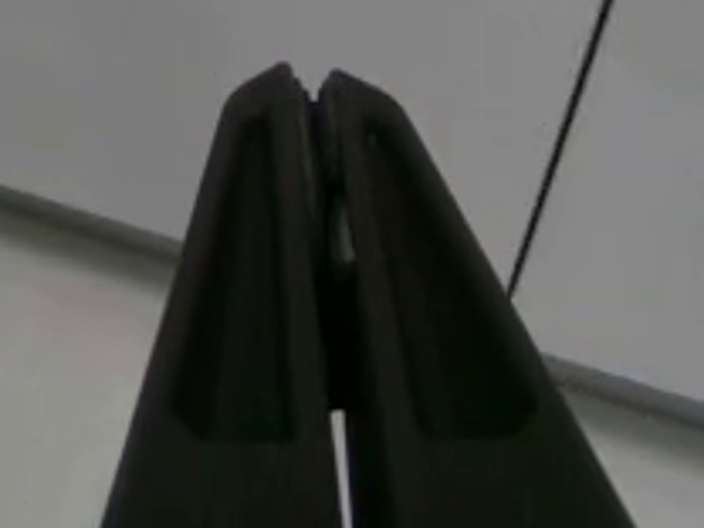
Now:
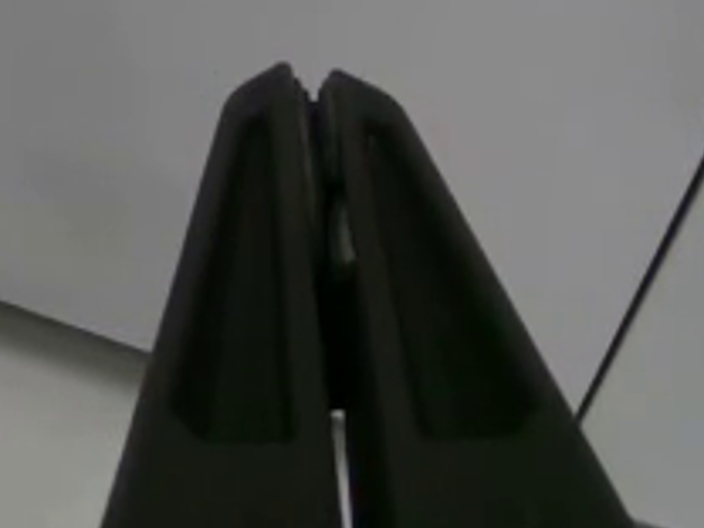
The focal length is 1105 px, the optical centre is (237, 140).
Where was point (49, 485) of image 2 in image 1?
[43, 358]
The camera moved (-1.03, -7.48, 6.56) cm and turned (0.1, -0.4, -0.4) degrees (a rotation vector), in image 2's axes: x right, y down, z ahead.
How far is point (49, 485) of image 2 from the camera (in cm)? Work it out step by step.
Same point in image 1: (43, 358)
Lens distortion: small
With the camera's turn undone = (43, 358) rotated by (-0.1, 0.4, 0.4) degrees = (49, 358)
Shift in y = 358 − 485 = -127 px
Pixels from centre = 358 − 140 = 218 px
Depth = (focal length × move down − pixels from centre × move ahead) ÷ shift = (1105 × (-7.48) − 218 × 6.56) ÷ (-127) = (-8265.4 − 1430.08) ÷ (-127) = -9695.48 ÷ (-127) = 76.3 cm
